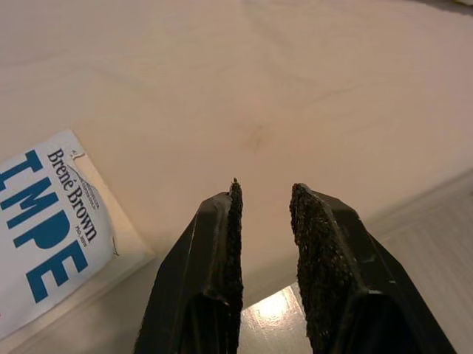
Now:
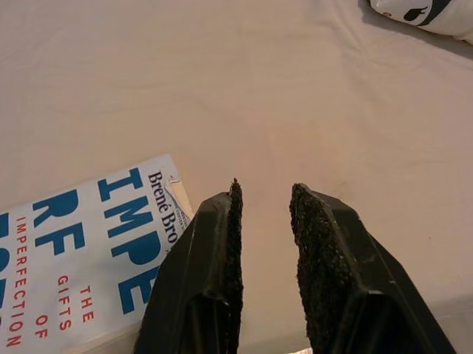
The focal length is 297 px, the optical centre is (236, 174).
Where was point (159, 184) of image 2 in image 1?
[61, 162]
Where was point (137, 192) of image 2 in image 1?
[37, 175]
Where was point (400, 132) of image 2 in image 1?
[309, 67]
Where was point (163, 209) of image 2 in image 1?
[68, 186]
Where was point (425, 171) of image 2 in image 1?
[337, 101]
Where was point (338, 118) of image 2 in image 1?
[245, 63]
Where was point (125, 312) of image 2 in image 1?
[37, 300]
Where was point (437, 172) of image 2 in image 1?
[348, 100]
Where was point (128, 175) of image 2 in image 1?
[25, 159]
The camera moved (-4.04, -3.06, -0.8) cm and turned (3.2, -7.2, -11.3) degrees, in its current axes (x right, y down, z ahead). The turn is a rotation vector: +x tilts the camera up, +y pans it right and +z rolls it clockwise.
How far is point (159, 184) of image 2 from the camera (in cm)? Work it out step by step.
Same point in image 1: (61, 162)
Lens distortion: small
With the camera's turn undone = (61, 162) rotated by (-3.2, 7.2, 11.3) degrees = (112, 150)
Parallax in x = 112 - 159 = -47 px
Pixels from centre = 112 - 236 = -124 px
Depth = (focal length * move right - pixels from centre * move ahead) / parallax = (297 * (-4.04) - (-124) * (-0.8)) / (-47) = (-1199.88 - 99.2) / (-47) = -1299.08 / (-47) = 27.6 cm
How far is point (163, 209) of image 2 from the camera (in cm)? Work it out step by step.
Same point in image 1: (68, 186)
Lens distortion: small
With the camera's turn undone = (68, 186) rotated by (-3.2, 7.2, 11.3) degrees = (113, 174)
Parallax in x = 113 - 163 = -50 px
Pixels from centre = 113 - 236 = -123 px
Depth = (focal length * move right - pixels from centre * move ahead) / parallax = (297 * (-4.04) - (-123) * (-0.8)) / (-50) = (-1199.88 - 98.4) / (-50) = -1298.28 / (-50) = 26.0 cm
